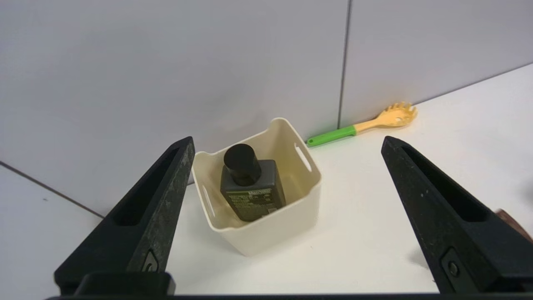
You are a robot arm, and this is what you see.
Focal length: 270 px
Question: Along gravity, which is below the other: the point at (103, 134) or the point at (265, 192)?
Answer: The point at (265, 192)

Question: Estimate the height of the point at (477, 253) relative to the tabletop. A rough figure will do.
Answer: ~277 mm

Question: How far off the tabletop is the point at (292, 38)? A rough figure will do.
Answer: ~192 mm

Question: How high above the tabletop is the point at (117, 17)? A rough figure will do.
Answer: ~263 mm

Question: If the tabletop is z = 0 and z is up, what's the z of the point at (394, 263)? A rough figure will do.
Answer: ~0 mm

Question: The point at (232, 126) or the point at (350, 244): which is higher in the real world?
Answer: The point at (232, 126)

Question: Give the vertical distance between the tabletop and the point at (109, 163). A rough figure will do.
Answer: ~102 mm

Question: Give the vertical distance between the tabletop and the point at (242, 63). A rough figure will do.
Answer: ~181 mm

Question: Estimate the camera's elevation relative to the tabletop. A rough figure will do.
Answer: ~356 mm

